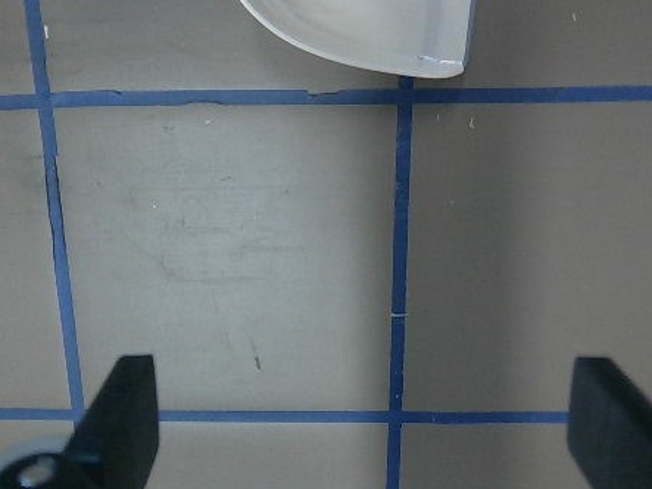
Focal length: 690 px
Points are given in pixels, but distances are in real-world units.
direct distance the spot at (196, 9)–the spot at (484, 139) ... 205 mm
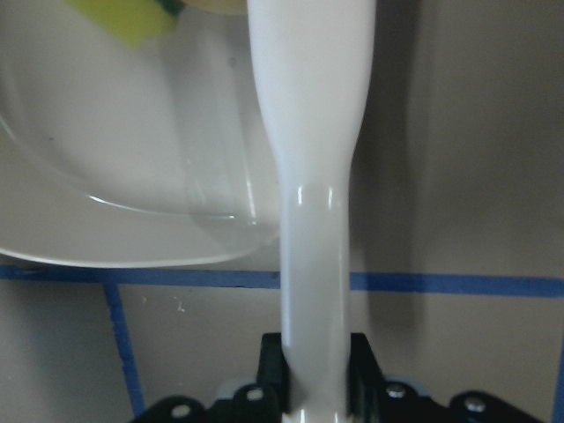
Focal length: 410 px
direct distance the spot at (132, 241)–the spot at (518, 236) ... 184 mm
